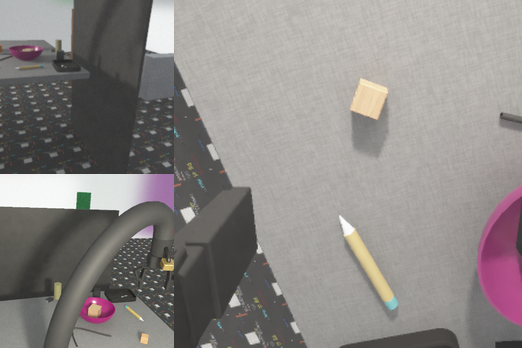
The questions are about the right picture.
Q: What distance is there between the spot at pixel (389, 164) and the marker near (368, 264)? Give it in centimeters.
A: 11.7 cm
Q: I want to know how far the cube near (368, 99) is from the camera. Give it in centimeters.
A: 32.5 cm
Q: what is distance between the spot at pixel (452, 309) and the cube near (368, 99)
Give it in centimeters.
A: 28.2 cm
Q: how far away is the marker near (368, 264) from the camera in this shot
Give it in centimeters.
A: 41.2 cm
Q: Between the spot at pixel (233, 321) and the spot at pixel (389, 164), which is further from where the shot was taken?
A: The spot at pixel (233, 321)
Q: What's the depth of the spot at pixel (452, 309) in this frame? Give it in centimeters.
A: 44.7 cm
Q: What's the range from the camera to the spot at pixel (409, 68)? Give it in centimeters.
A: 33.7 cm
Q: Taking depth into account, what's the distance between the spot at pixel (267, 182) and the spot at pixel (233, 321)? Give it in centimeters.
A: 147.7 cm
